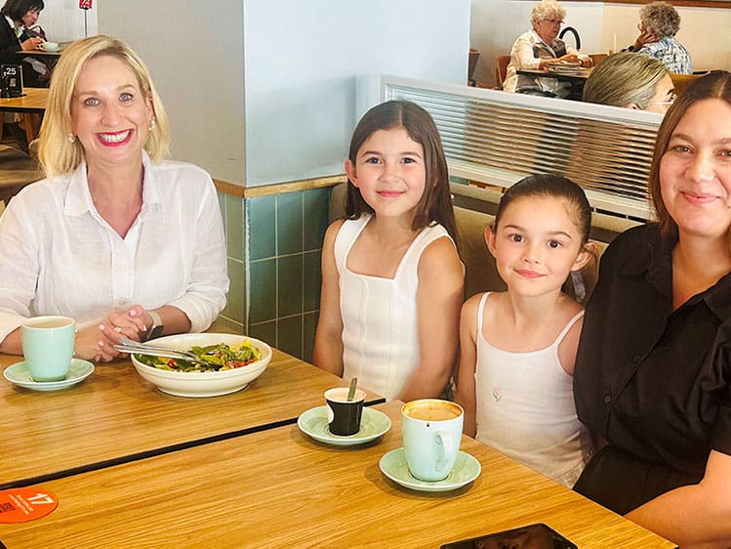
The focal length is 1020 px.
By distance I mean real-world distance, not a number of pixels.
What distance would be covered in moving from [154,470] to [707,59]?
9023mm

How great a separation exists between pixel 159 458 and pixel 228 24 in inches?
63.4

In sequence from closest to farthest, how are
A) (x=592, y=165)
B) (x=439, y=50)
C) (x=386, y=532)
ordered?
(x=386, y=532) → (x=592, y=165) → (x=439, y=50)

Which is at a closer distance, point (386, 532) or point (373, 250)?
point (386, 532)

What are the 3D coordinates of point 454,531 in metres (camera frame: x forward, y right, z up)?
(1.36, 0.12, -0.35)

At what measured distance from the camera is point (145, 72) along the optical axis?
2354 millimetres

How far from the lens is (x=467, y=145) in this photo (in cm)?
296

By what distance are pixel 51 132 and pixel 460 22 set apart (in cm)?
155

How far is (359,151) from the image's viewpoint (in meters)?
2.39

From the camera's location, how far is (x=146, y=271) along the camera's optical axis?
2.31 m

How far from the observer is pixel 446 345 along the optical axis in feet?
7.72

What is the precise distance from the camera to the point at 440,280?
2.33m

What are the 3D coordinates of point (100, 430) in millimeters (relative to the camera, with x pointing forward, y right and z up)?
(1690, -435, -256)

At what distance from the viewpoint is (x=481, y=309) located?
2168 millimetres

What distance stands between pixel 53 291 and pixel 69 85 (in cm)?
46

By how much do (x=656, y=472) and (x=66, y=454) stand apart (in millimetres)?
1021

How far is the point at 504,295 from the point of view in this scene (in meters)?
2.16

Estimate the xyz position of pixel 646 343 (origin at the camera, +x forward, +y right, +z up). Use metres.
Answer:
(1.85, 0.52, -0.13)

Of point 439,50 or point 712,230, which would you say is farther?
point 439,50

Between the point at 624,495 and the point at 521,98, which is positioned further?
the point at 521,98

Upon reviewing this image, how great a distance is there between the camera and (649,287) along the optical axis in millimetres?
1901

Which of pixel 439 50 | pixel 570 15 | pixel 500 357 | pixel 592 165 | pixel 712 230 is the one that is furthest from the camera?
pixel 570 15

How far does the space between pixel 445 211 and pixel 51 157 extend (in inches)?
35.7
